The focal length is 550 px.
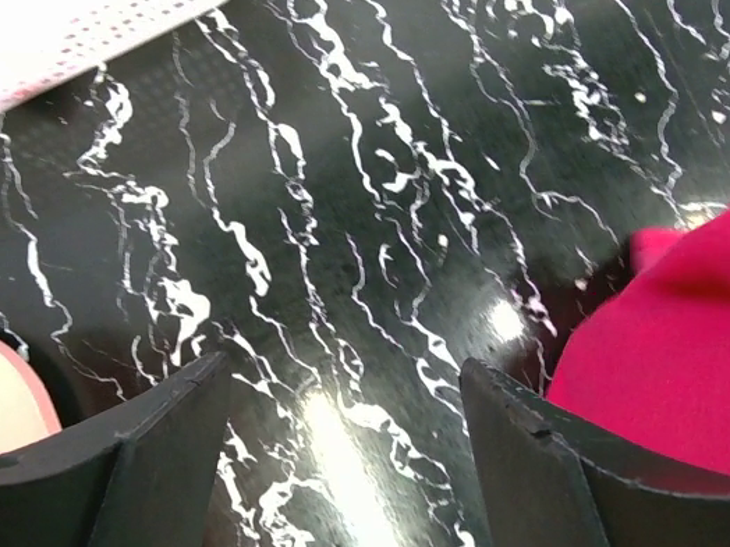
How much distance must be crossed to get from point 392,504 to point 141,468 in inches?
11.08

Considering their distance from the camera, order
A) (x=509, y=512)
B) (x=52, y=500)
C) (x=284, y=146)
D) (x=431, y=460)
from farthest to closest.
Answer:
(x=284, y=146) → (x=431, y=460) → (x=509, y=512) → (x=52, y=500)

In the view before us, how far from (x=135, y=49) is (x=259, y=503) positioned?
0.322 m

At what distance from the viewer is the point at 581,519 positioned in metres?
0.073

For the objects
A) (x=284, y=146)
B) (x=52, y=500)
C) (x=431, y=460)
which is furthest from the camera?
(x=284, y=146)

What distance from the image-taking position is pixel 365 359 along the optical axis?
0.347 m

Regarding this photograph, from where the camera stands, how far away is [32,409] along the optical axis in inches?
12.95

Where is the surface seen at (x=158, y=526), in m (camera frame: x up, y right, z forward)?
(-0.045, -0.036, 0.092)

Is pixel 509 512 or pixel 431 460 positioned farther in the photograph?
pixel 431 460

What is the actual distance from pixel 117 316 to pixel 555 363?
0.947ft

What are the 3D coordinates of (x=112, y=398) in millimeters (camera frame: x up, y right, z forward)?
(-84, -170, 356)

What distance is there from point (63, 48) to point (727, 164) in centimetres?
41.6

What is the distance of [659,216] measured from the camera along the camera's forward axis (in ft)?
1.130

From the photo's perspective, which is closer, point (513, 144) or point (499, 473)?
point (499, 473)

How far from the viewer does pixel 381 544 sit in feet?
1.096

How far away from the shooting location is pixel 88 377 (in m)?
0.359

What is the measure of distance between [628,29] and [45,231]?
41.3cm

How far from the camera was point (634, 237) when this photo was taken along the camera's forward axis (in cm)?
34.4

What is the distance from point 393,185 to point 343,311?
0.088 metres

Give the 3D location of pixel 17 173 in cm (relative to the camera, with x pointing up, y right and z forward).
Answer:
(7.1, -24.6, 37.8)

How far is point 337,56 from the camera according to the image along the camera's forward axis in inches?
14.60

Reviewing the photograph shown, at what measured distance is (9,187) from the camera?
378 mm

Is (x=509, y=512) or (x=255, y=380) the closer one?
(x=509, y=512)
